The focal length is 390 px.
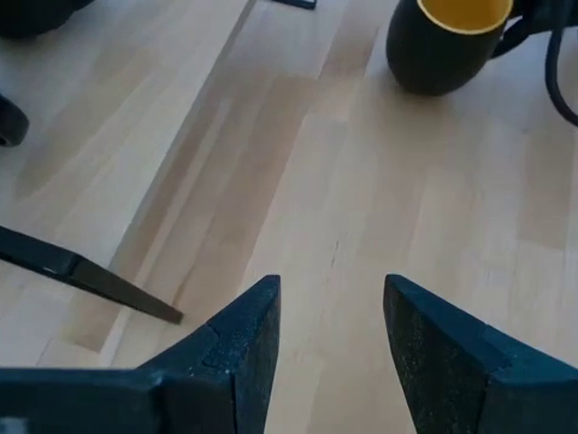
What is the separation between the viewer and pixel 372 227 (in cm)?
37.2

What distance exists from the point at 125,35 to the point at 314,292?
0.250 meters

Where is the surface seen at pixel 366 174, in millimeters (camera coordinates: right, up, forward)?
(79, 43, 393)

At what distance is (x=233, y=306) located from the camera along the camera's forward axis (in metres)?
0.083

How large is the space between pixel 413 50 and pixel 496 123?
13.1 centimetres

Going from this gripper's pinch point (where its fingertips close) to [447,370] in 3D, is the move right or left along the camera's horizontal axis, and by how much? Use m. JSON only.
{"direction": "right", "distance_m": 0.017}

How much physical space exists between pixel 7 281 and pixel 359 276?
0.321 m

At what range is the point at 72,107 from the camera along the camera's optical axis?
0.251 metres

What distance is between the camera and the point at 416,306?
3.24 inches

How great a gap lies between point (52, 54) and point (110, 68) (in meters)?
0.044

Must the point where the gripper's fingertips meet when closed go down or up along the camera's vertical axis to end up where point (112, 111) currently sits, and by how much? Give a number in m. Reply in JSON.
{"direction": "up", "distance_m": 0.087}

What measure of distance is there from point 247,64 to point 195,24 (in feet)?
0.581

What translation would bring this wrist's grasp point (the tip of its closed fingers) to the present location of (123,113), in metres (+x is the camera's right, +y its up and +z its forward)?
(-0.117, 0.086, 0.140)

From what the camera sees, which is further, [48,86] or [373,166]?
[373,166]

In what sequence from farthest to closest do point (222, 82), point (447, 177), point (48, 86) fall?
point (222, 82) → point (447, 177) → point (48, 86)

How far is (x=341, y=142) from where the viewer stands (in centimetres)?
40.8

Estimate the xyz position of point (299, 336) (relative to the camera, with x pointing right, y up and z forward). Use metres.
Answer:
(0.009, -0.103, 0.335)

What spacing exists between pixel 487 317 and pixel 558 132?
223 mm

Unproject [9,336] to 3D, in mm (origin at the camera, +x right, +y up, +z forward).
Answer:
(-243, -104, 337)

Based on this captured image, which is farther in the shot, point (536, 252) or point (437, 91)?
point (437, 91)

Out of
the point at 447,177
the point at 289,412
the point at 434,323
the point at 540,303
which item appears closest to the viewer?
the point at 434,323

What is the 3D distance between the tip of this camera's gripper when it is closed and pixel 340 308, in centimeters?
24.4

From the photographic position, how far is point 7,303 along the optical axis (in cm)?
34.8

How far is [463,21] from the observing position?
36.3 cm

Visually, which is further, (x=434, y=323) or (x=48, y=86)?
(x=48, y=86)

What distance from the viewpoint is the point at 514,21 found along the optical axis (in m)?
0.373

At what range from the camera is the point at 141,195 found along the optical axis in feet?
0.741
